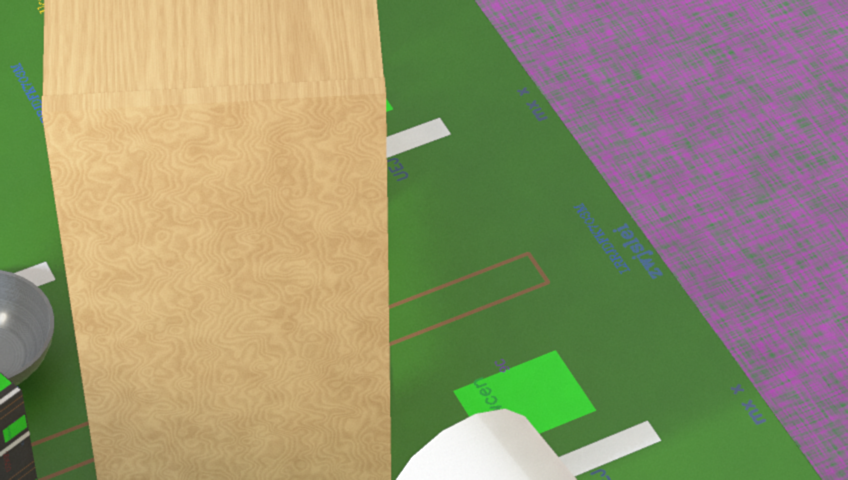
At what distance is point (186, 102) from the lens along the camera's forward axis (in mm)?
1695

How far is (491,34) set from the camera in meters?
2.45

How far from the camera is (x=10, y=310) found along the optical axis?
222.9 centimetres

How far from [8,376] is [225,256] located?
0.41 metres

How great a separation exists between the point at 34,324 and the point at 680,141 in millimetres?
1424

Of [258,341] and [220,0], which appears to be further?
[258,341]

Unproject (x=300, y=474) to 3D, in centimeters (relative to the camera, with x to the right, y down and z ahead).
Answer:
(-8.8, 16.8, 199.5)

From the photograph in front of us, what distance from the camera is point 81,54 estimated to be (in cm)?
172.2

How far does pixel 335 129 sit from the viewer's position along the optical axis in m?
1.72

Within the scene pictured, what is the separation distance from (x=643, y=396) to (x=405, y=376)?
0.618ft

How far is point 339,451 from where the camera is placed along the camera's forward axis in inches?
77.84

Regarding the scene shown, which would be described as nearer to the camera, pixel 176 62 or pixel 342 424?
pixel 176 62

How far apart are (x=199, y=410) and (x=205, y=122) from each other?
29.2cm

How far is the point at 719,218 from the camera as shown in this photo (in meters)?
3.40

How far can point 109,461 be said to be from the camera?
1.97m

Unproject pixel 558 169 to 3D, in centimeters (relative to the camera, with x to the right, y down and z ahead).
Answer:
(11.3, -5.9, 234.8)

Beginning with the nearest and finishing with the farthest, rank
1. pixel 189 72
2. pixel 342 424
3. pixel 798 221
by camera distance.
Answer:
pixel 189 72 → pixel 342 424 → pixel 798 221

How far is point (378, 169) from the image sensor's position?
1753mm

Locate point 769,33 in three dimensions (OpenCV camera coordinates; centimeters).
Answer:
(44.7, -26.7, 360.3)

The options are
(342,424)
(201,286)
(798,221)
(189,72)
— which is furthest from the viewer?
(798,221)

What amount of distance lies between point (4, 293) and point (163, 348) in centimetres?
38.9

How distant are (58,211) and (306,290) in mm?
180

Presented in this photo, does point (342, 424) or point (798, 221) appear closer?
point (342, 424)
